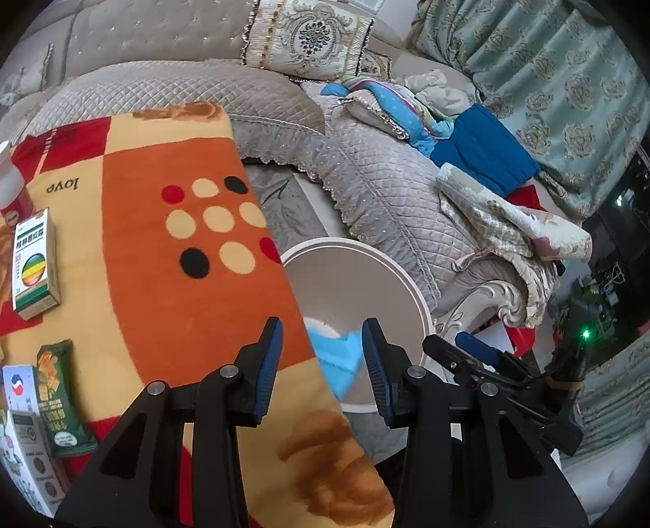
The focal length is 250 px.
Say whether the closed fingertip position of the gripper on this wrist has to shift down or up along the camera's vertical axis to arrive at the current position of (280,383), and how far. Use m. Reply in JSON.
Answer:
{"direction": "down", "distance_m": 0.058}

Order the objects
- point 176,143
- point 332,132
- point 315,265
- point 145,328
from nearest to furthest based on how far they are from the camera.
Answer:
1. point 145,328
2. point 176,143
3. point 315,265
4. point 332,132

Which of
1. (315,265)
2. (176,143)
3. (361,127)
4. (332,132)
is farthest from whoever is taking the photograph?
(332,132)

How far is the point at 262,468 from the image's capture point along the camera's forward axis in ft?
0.436

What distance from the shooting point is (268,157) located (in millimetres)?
1035

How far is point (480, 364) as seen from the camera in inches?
6.10

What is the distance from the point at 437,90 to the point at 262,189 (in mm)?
956

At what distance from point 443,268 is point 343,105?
2.553 feet

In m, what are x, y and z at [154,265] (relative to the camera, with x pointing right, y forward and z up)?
(-0.150, 0.189, 0.000)

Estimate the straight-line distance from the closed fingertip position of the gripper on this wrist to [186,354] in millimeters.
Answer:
113

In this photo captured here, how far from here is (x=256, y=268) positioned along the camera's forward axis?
0.753 feet

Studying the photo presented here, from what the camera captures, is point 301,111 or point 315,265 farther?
point 301,111

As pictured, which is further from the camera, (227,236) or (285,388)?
(227,236)

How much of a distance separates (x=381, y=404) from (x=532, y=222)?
0.700 meters

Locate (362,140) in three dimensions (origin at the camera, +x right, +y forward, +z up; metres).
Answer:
(0.159, 0.879, 0.484)

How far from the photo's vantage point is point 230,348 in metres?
0.180

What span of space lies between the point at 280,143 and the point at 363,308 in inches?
32.81

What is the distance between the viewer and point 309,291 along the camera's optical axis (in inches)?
19.18

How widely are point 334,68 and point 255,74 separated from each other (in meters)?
0.496

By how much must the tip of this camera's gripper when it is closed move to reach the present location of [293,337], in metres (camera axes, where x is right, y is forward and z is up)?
(-0.024, 0.077, -0.027)

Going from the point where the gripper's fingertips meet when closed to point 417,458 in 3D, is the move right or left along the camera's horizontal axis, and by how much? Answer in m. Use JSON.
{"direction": "right", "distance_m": 0.024}

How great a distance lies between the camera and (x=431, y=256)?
0.657 meters

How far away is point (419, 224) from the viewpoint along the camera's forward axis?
69.2cm

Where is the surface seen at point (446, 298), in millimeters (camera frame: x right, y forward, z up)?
(363, 661, -96)

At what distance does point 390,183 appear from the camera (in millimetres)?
774

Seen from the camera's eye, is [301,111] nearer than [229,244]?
No

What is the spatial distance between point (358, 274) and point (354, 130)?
29.04 inches
